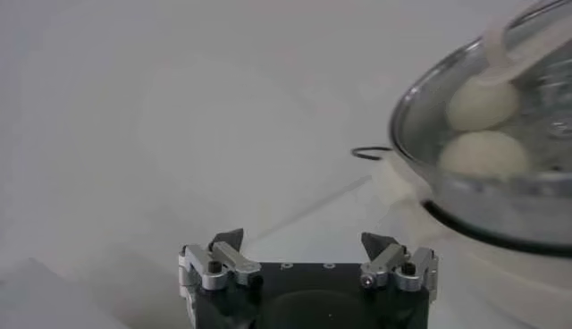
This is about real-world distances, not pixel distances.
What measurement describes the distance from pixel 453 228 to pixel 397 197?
5.5 centimetres

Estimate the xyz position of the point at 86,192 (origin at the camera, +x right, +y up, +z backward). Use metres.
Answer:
(-0.457, -0.060, -0.660)

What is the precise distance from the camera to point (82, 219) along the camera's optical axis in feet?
2.26

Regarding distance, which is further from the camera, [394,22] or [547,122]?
[394,22]

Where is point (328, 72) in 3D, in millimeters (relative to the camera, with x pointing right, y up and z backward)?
(76, 175, -553)

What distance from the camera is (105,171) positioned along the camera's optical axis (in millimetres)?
639

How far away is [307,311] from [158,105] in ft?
1.81

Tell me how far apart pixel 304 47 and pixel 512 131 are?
349mm

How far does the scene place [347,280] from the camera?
0.15 m

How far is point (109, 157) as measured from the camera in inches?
24.63

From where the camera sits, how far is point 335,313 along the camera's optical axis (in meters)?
0.13

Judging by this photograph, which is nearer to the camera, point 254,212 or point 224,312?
point 224,312

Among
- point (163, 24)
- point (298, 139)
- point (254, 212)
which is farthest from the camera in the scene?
point (254, 212)

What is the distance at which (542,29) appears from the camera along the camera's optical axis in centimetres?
35.0

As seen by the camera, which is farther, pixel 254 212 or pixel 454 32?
pixel 254 212

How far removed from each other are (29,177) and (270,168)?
530mm

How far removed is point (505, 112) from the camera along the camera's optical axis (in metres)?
0.34

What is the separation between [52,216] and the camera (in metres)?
0.68

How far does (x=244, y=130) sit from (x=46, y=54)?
381mm

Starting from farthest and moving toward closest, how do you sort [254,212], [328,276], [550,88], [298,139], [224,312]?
[254,212] > [298,139] > [550,88] > [328,276] > [224,312]

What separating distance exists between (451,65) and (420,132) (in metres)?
0.12

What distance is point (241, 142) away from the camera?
0.62 meters

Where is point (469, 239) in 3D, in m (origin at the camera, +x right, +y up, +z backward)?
(0.156, -0.062, -0.250)
